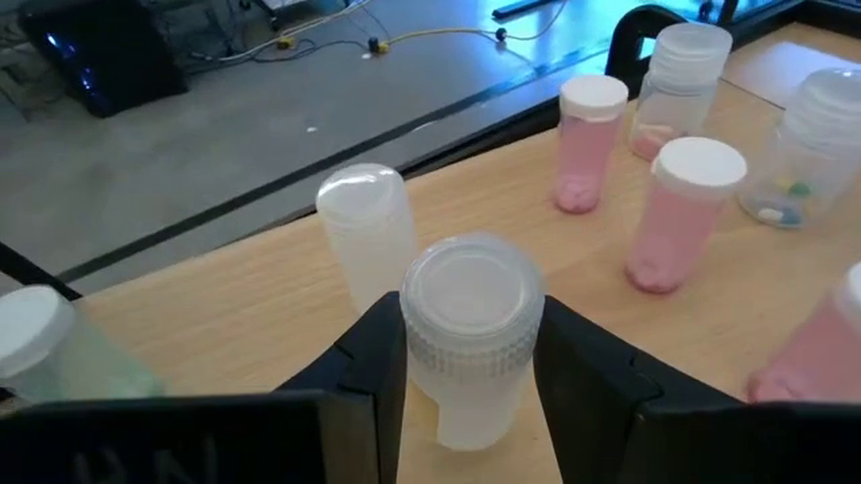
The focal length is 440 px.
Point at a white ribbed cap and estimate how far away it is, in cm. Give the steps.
Pixel: (694, 45)
Endpoints: (656, 44), (723, 63)
Span in pixels = √((723 − 656)² + (63 − 44)²) = 70 px
True span ≈ 3.2 cm
Depth = focal length × true span ÷ span in pixels = 440 × 3.2 ÷ 70 = 20.1 cm
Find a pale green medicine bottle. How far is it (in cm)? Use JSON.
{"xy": [63, 363], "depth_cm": 13.1}
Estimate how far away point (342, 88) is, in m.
2.199
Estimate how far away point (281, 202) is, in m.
1.656
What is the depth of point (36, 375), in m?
0.125
